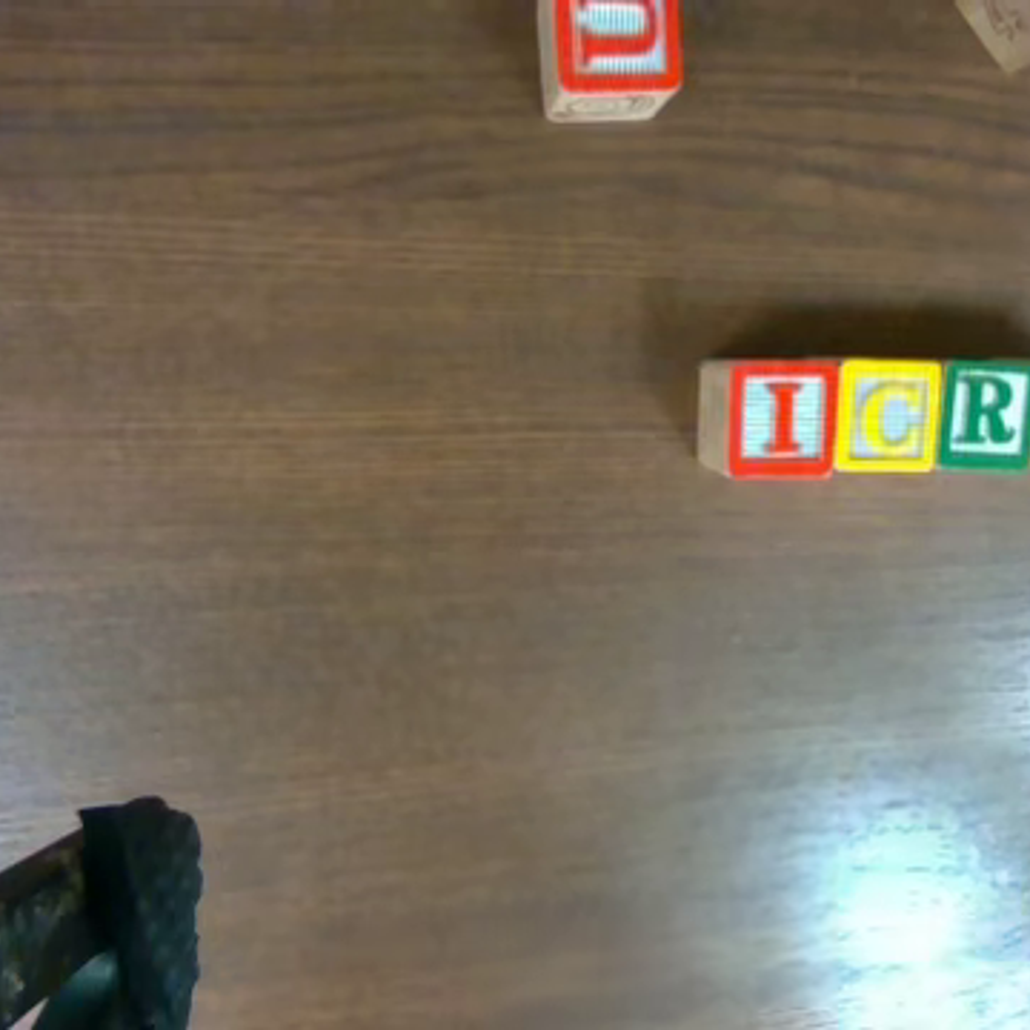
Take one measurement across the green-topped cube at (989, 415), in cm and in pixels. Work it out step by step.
Physical size ≈ 3.0 cm
Opposite edges: (986, 470), (993, 361)
Apparent size = √((993 − 986)² + (470 − 361)²) = 109 px
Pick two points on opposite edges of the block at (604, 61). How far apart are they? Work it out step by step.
Physical size ≈ 3.3 cm
Opposite edges: (542, 61), (679, 61)
Apparent size = 679 − 542 = 137 px
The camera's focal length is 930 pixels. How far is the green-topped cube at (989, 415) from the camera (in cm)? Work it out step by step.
Depth = focal length × physical size ÷ apparent size = 930 × 3.0 ÷ 109 = 25.6 cm
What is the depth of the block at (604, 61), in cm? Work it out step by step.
Depth = focal length × physical size ÷ apparent size = 930 × 3.3 ÷ 137 = 22.4 cm
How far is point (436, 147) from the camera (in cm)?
24.3
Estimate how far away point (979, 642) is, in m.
0.307
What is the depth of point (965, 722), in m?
0.312
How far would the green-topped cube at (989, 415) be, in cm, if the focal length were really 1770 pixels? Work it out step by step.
Depth = focal length × physical size ÷ apparent size = 1770 × 3.0 ÷ 109 = 48.7 cm
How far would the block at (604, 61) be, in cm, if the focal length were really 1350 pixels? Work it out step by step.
Depth = focal length × physical size ÷ apparent size = 1350 × 3.3 ÷ 137 = 32.5 cm
